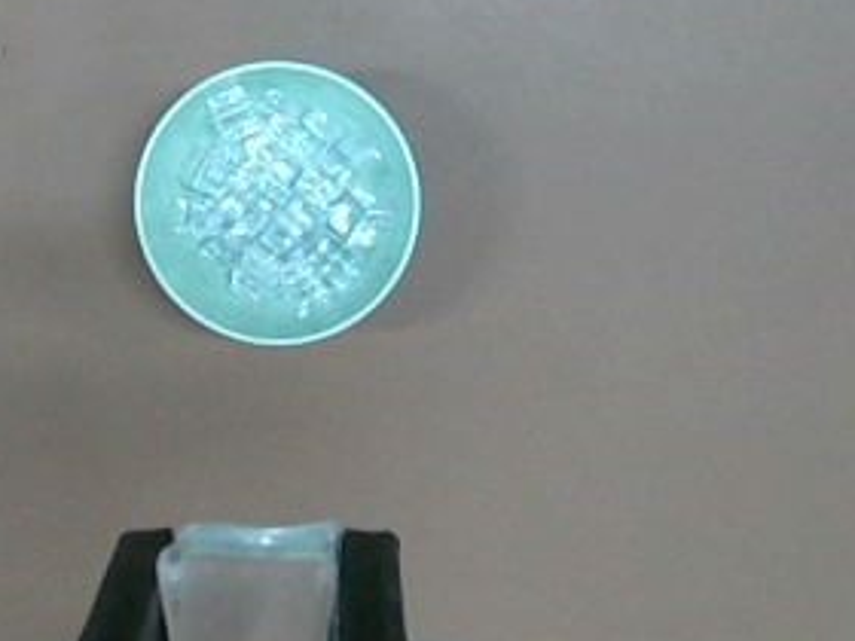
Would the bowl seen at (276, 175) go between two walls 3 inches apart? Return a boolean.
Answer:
False
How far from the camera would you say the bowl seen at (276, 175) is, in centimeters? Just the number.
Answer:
58.4
